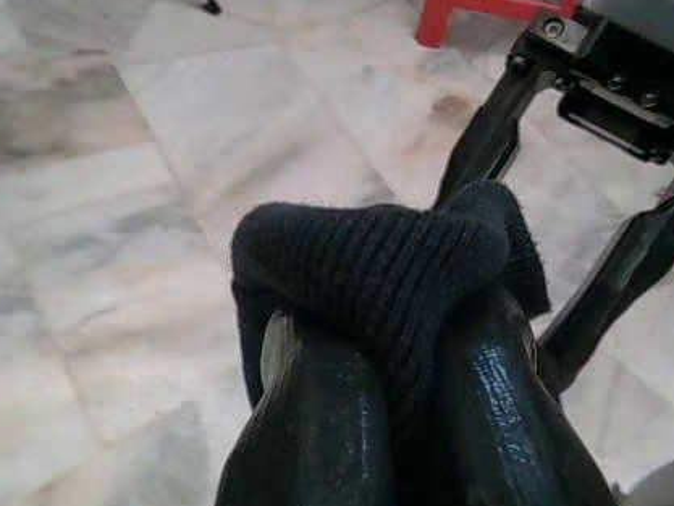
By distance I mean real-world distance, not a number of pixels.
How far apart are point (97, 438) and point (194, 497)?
15.8 cm

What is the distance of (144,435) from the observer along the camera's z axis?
34.48 inches

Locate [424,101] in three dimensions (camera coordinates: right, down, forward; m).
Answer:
(0.167, -0.289, 1.250)

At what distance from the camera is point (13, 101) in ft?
3.92

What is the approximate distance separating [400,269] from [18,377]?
3.200 ft

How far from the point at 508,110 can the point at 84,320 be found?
906 mm

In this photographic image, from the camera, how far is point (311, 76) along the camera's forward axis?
1.27 metres

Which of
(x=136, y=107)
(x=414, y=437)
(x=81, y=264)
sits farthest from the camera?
(x=136, y=107)

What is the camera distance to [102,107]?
119.6 centimetres

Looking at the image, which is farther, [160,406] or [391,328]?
[160,406]

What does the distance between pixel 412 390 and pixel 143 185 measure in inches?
43.20

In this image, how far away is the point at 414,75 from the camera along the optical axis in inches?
50.68

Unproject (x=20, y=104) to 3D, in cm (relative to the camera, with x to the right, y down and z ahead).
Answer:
(-57.9, -27.1, 119.0)

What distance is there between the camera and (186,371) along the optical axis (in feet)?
3.05

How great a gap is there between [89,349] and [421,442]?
95.7cm

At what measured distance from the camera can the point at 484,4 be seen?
1.25m

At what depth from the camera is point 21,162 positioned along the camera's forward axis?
1.12m

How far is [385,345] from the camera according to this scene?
0.217 feet

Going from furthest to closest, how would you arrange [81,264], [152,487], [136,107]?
[136,107], [81,264], [152,487]

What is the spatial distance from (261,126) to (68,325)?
1.591 feet

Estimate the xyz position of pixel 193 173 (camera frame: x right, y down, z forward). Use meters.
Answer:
(-0.248, -0.135, 1.123)

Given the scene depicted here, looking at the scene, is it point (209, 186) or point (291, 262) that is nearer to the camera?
point (291, 262)

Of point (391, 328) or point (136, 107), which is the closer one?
point (391, 328)
